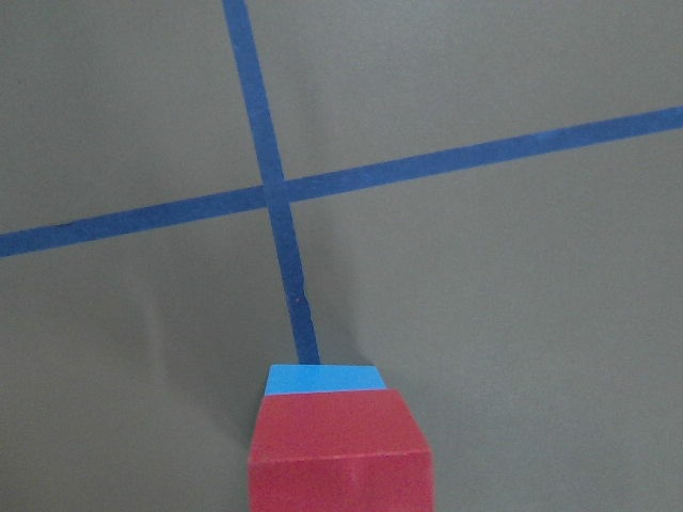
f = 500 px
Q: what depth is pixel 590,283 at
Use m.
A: 0.239m
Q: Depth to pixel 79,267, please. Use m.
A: 0.222m
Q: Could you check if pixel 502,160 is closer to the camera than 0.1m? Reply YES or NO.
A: NO
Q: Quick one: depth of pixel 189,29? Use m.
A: 0.217m
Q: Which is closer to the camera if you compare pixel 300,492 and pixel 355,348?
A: pixel 300,492
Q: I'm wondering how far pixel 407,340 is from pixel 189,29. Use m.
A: 0.171m
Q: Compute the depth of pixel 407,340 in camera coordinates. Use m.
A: 0.235m
